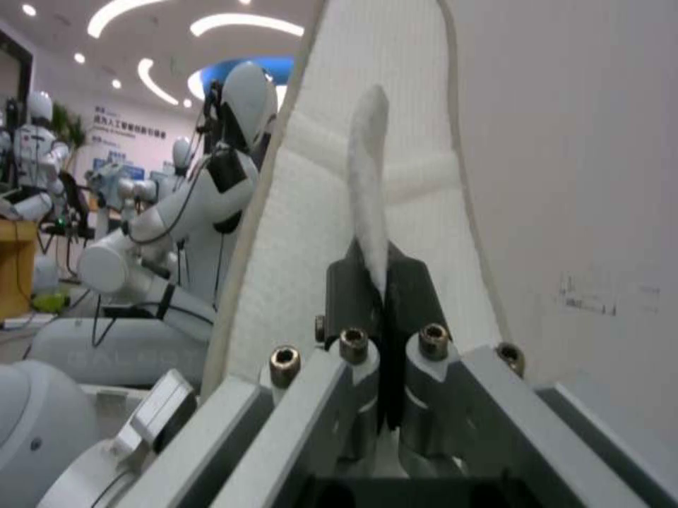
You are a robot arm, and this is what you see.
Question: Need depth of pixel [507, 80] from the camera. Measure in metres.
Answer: 0.892

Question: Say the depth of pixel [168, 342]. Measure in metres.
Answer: 0.879

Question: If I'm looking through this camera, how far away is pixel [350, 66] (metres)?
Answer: 0.216

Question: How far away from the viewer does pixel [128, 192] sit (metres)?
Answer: 2.244

